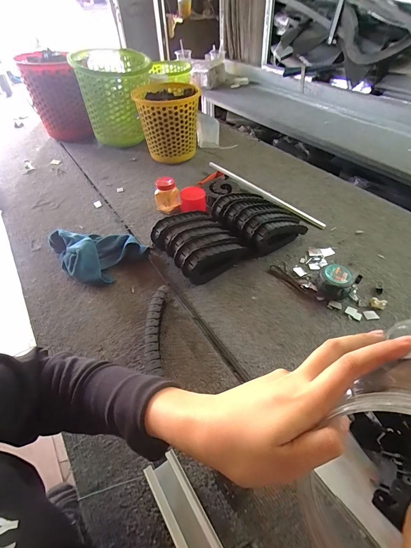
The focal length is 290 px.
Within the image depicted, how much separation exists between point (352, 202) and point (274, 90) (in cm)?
133.6

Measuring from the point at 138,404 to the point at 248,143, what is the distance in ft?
3.241

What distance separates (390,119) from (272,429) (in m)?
1.674

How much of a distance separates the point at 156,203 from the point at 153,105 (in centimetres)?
27.4

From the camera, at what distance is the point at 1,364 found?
0.296 meters

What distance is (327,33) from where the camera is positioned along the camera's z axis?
143.3 centimetres

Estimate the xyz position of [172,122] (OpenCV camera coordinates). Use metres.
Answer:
(-0.093, -0.423, 0.798)

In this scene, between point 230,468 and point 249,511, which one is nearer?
point 230,468

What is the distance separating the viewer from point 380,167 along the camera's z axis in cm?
116.0

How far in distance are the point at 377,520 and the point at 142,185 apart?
31.49 inches

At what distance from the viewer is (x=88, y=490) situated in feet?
1.158

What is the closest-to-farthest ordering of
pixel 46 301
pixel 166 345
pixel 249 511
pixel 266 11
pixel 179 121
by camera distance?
pixel 249 511 < pixel 166 345 < pixel 46 301 < pixel 179 121 < pixel 266 11

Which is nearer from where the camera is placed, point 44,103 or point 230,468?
point 230,468

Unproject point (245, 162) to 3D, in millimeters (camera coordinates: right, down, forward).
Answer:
(131, -362, 928)

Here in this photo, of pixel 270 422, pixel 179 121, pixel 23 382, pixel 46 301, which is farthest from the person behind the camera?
pixel 179 121

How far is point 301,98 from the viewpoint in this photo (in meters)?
1.667

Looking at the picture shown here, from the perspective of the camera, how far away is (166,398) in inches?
9.58

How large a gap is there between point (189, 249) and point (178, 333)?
0.156 m

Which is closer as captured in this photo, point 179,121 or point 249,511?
point 249,511

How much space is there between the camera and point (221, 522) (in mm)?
327

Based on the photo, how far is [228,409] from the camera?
212 mm

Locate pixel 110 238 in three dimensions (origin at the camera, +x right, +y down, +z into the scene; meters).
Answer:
(-0.210, -0.078, 0.631)

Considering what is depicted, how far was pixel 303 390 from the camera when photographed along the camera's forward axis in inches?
7.84
